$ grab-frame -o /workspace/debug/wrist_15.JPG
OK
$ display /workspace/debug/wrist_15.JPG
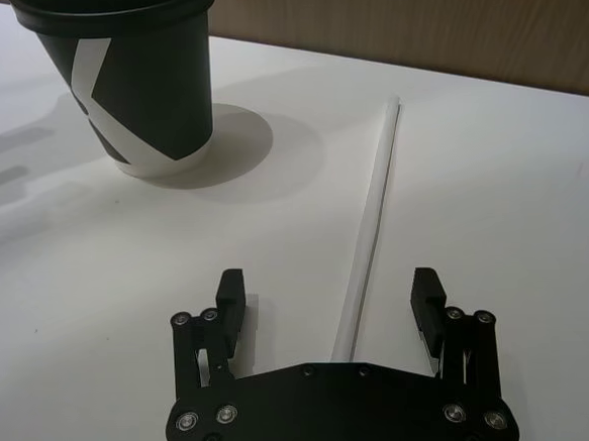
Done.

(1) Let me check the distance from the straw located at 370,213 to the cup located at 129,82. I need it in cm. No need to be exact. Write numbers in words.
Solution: Fourteen centimetres.
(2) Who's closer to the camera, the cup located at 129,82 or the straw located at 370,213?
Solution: The cup.
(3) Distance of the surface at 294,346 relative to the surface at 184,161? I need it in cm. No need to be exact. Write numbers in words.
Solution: Thirteen centimetres.
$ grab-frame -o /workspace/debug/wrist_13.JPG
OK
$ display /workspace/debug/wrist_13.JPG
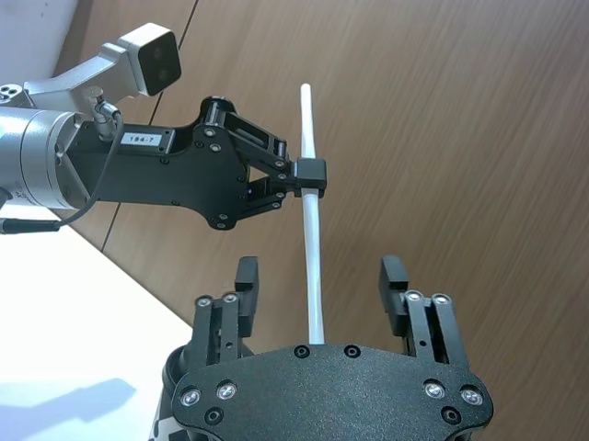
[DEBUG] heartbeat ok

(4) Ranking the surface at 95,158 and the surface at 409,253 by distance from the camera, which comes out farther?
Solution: The surface at 409,253.
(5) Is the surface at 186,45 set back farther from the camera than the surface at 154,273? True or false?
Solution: True.
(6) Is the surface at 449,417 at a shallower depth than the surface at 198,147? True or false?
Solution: True.
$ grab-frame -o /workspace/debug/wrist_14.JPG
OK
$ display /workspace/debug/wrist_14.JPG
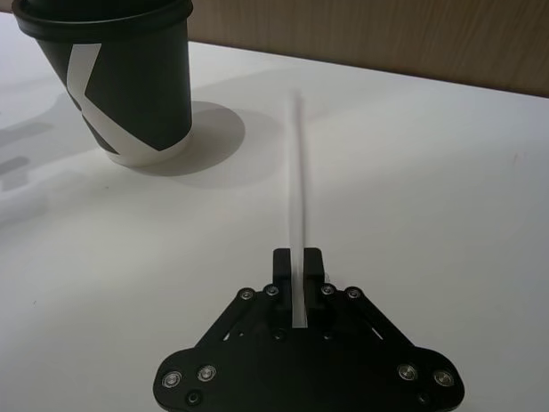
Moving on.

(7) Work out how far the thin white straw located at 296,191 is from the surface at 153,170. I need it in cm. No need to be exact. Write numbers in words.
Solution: Ten centimetres.
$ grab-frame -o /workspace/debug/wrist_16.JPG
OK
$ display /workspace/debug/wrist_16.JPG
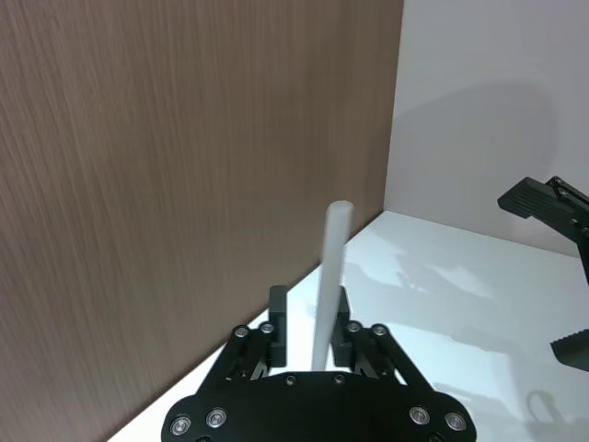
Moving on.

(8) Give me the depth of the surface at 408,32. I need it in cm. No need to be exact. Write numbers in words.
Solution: Sixty centimetres.
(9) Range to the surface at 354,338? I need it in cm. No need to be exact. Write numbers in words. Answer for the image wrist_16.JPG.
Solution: Fifteen centimetres.
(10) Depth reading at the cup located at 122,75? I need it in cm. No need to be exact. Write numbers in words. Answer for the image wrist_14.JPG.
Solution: Eighteen centimetres.
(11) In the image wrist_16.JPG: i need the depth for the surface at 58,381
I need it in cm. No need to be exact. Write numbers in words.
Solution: Twenty-seven centimetres.
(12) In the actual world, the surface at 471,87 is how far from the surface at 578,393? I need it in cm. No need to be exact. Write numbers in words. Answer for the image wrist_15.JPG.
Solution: Twenty-four centimetres.
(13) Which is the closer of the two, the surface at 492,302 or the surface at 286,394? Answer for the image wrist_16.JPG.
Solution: The surface at 286,394.
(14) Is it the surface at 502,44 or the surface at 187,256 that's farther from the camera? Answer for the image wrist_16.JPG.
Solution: The surface at 502,44.
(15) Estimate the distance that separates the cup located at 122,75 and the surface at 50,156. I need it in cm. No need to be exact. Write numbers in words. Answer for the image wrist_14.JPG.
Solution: Eleven centimetres.
